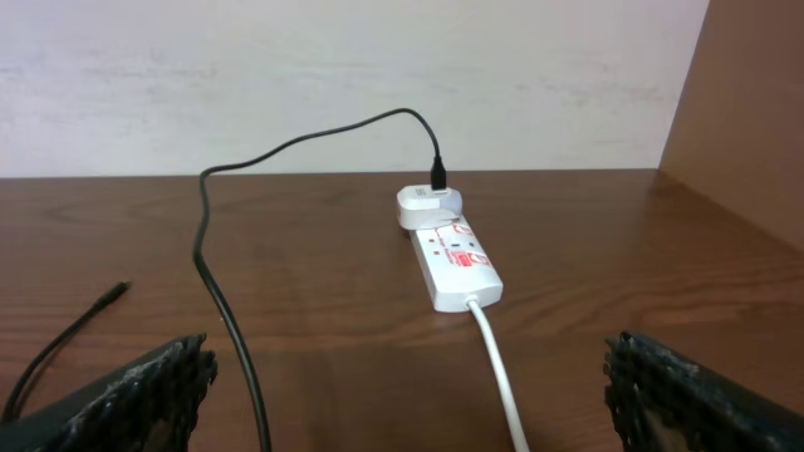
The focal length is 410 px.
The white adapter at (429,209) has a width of 4.3 cm.
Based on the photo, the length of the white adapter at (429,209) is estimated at 6.8 cm.
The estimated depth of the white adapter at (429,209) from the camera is 41.3 cm.
